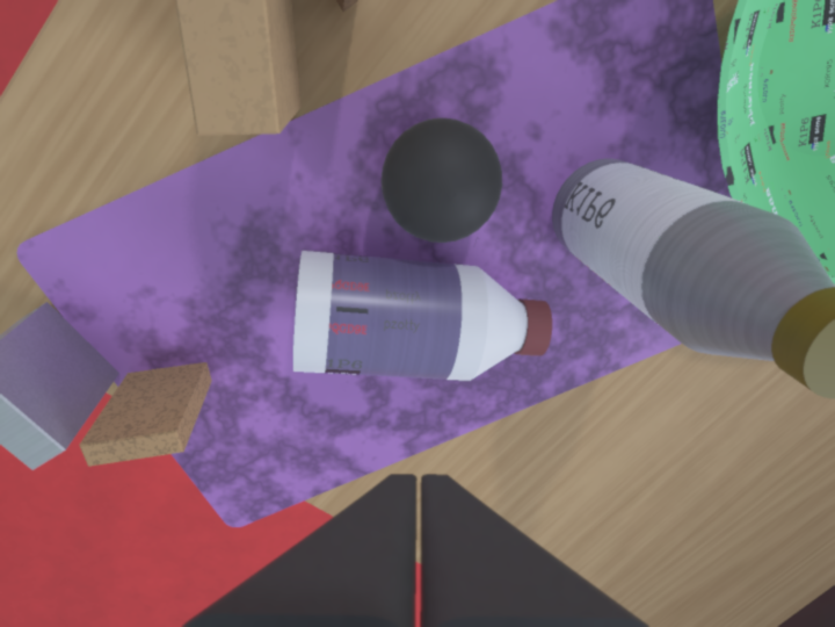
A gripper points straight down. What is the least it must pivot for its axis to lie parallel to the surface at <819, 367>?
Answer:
90 degrees.
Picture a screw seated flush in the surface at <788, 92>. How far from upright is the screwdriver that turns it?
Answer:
0 degrees.
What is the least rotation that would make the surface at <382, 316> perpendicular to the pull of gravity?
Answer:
24 degrees.
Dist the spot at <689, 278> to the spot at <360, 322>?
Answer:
14 cm.
